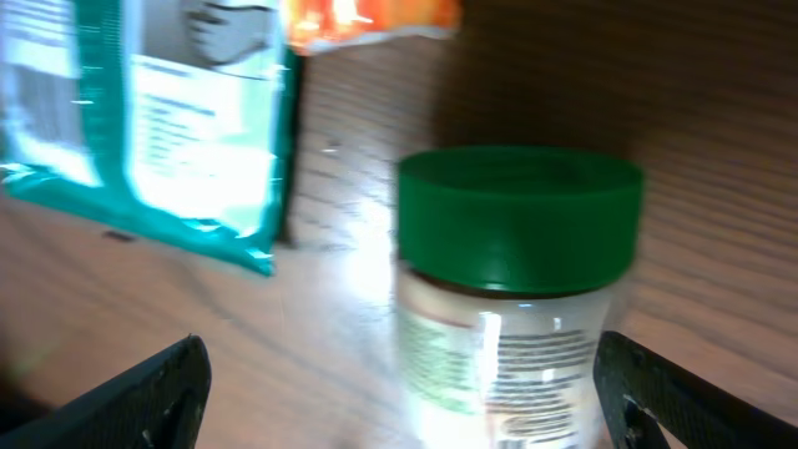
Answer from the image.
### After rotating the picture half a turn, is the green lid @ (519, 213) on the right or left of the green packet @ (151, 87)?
left

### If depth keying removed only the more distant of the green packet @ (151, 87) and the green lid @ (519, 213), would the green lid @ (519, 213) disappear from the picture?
no

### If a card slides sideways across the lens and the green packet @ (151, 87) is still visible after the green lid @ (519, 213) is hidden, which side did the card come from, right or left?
right

